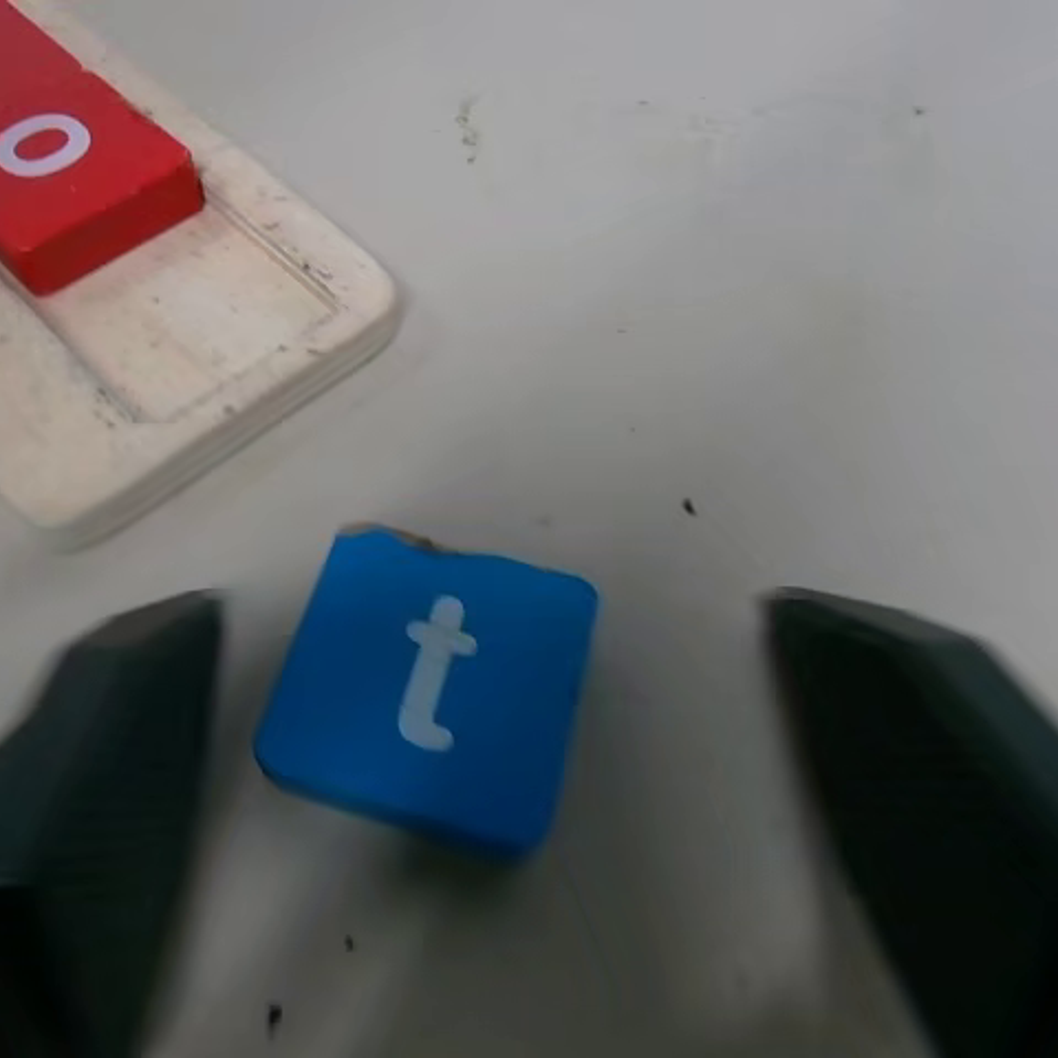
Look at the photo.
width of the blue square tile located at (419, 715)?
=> My estimate is 0.031 m.
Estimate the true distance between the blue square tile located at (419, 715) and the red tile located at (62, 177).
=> 0.099 m or so.
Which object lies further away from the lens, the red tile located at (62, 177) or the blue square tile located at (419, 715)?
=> The red tile is further.
